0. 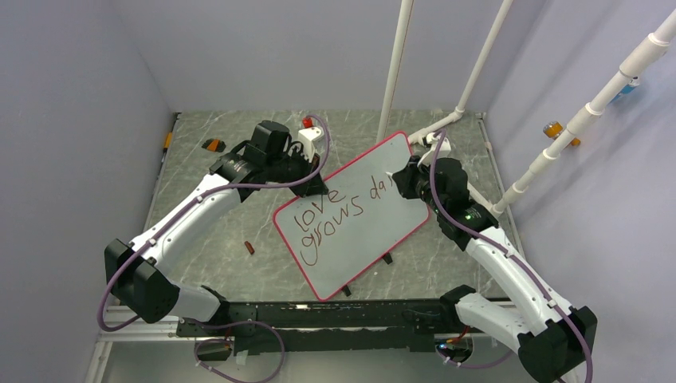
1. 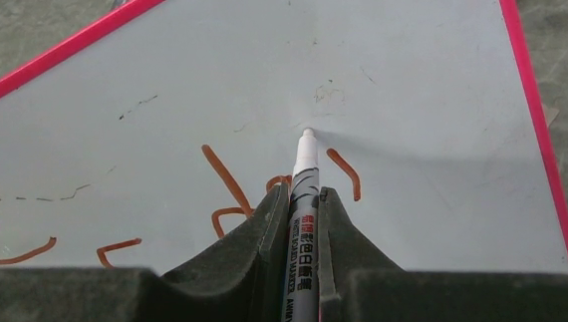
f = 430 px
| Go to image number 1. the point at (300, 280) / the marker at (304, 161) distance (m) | 0.067 |
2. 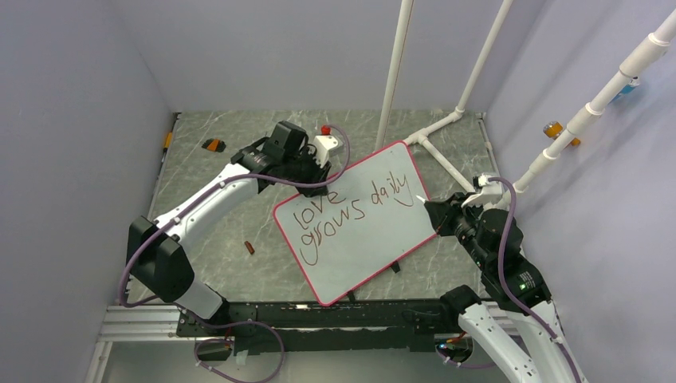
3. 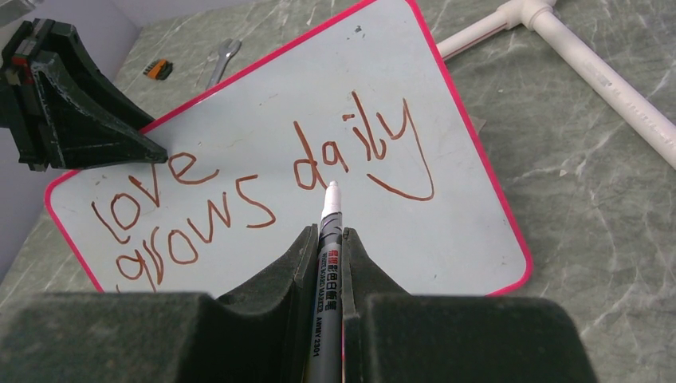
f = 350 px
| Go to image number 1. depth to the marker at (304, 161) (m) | 0.160 |
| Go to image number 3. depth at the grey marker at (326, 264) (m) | 0.117 |
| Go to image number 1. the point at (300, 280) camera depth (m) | 0.098 |
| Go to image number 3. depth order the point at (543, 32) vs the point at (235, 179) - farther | point at (543, 32) |
